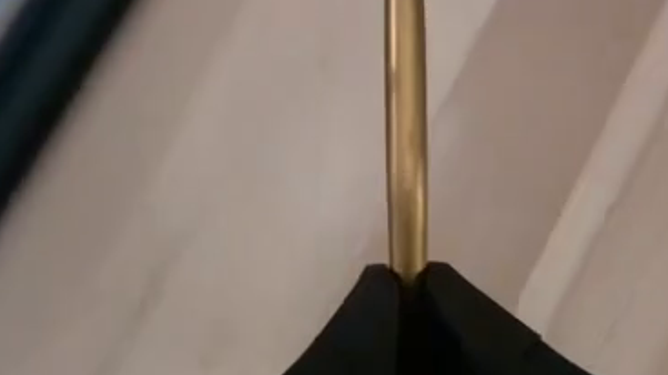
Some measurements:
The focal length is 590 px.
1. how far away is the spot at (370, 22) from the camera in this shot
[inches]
Approximately 7 inches.
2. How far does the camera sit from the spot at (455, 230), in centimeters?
That's 17 centimeters.
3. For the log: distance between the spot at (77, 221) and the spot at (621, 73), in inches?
Just about 7 inches.
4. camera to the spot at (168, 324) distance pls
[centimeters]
It's roughly 17 centimeters from the lens.
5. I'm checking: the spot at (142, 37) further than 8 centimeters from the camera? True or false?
true
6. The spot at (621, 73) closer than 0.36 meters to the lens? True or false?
true
